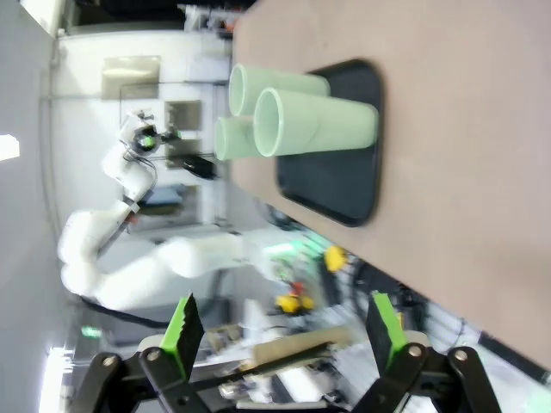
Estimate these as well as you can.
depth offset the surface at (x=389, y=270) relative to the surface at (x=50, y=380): -207 cm
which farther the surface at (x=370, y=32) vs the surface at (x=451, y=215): the surface at (x=370, y=32)
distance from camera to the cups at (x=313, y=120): 36 cm
